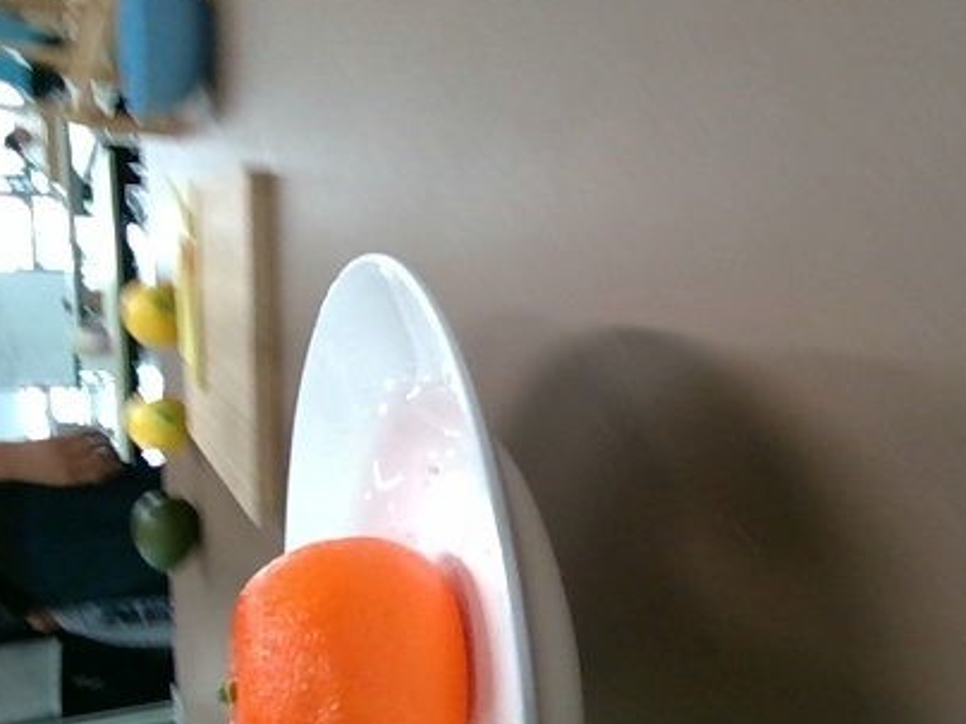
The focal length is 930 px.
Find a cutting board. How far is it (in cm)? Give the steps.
Pixel: (233, 342)
Edges: (224, 178), (235, 498)
Size in the image = √((235 - 224)² + (498 - 178)²) = 320 px
Actual size ≈ 23.4 cm
Distance from the camera = focal length · actual size / size in the image = 930 · 23.4 / 320 = 68.0 cm
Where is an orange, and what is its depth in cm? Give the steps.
Pixel: (350, 665)
Edges: (233, 683), (468, 676)
Size in the image = √((468 - 233)² + (683 - 676)²) = 235 px
Actual size ≈ 5.4 cm
Distance from the camera = focal length · actual size / size in the image = 930 · 5.4 / 235 = 21.4 cm
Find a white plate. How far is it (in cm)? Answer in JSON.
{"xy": [393, 455], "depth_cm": 26.5}
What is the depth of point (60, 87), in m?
0.949
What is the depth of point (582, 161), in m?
0.256
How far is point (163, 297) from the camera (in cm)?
89.2
